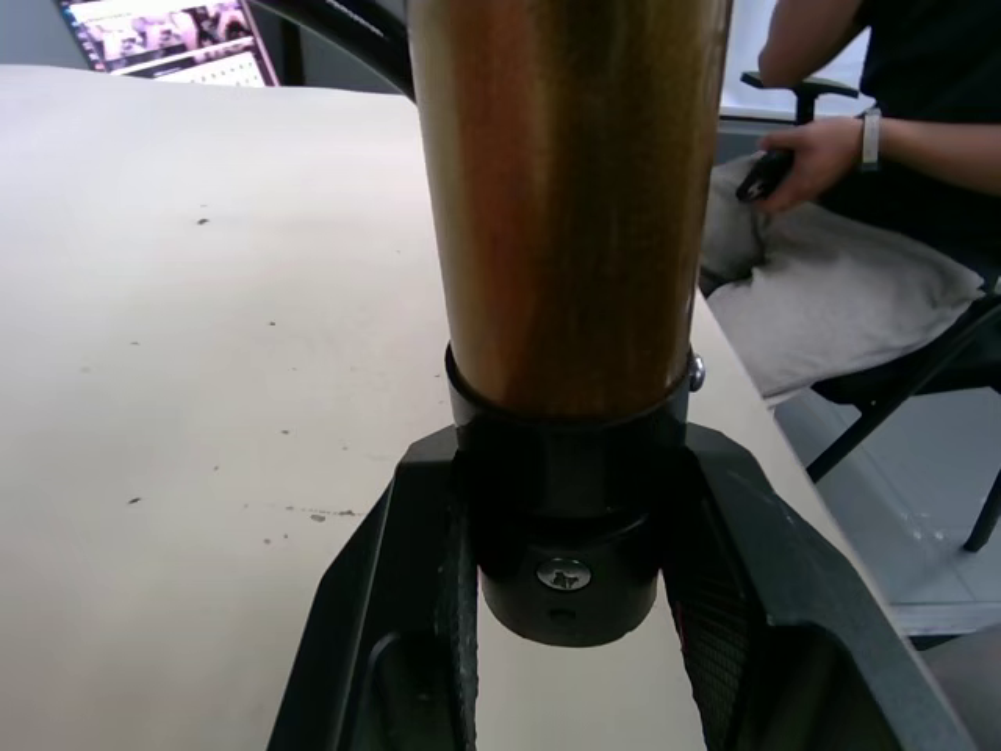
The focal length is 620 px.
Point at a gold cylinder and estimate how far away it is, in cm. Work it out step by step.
Position in the image: (540, 238)
Edge pixels: (434, 209), (703, 209)
Apparent span = 703 − 434 = 269 px
Physical span ≈ 2.7 cm
Distance = focal length × physical span ÷ apparent span = 620 × 2.7 ÷ 269 = 6.2 cm
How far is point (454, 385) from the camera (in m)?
0.073
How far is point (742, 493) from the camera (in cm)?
7.0
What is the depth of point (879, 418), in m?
0.839
